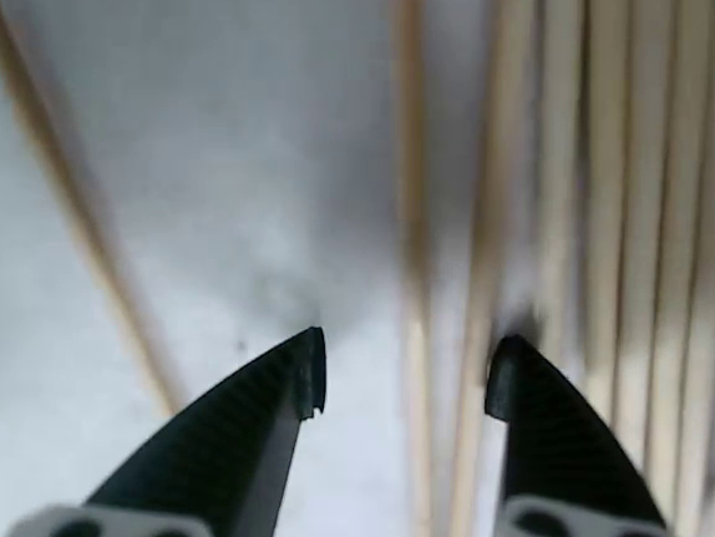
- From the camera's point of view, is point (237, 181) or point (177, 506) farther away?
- Point (237, 181).
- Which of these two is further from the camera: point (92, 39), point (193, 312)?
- Point (193, 312).
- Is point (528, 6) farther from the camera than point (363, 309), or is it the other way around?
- Point (363, 309).
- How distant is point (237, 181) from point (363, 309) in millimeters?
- 38 millimeters.
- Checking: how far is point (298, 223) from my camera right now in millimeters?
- 116 millimeters.
